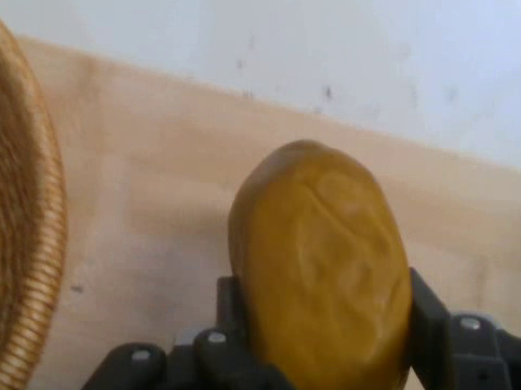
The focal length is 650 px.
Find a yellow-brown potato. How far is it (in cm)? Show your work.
Pixel: (319, 258)
Opposite edges: (246, 296), (405, 258)
Size in pixels = √((405 - 246)² + (296 - 258)²) = 163 px
True size ≈ 4.1 cm
Depth = focal length × true size / size in pixels = 650 × 4.1 / 163 = 16.3 cm
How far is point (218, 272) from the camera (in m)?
0.277
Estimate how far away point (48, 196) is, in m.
0.210
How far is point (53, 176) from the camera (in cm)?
21.3
